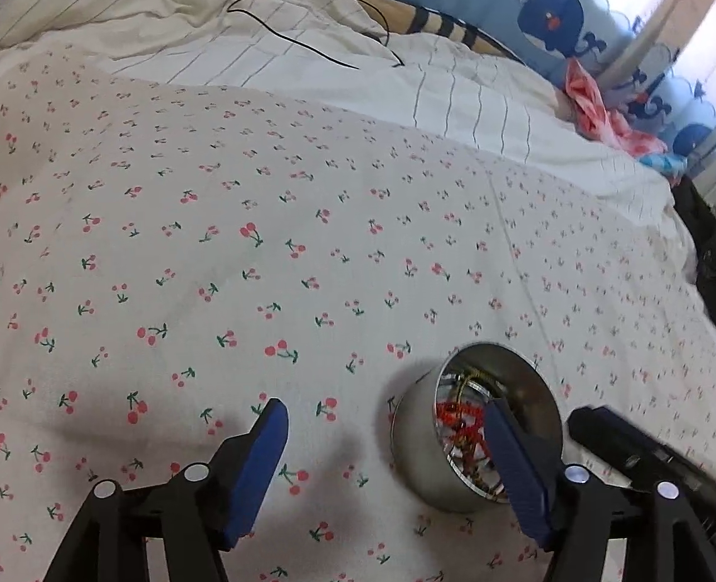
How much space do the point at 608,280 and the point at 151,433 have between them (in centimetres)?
48.7

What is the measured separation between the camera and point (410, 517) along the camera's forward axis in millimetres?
159

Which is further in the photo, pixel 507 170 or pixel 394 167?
pixel 507 170

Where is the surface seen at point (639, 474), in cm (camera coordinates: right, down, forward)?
(11.5, 7.4, 9.0)

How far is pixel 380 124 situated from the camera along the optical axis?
1.289 feet

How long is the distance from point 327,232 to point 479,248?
14.8 centimetres

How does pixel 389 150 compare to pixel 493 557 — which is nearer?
pixel 493 557

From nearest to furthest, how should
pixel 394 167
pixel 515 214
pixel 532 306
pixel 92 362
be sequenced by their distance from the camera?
pixel 92 362, pixel 532 306, pixel 394 167, pixel 515 214

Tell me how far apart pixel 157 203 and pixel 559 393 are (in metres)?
0.341

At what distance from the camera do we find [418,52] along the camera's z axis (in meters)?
0.613

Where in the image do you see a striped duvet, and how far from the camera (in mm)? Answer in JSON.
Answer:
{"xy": [286, 59], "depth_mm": 427}

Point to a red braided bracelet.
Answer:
(457, 416)

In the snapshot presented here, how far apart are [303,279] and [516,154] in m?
0.471

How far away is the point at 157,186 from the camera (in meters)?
0.220

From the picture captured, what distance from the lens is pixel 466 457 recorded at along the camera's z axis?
0.170m

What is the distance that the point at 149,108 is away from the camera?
0.945 feet

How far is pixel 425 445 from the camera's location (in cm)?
15.6

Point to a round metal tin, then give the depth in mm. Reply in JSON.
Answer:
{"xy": [418, 455], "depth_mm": 161}

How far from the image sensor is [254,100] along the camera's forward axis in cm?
34.8

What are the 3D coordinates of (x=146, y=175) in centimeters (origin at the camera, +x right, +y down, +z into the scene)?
(-16.6, -9.3, 22.2)
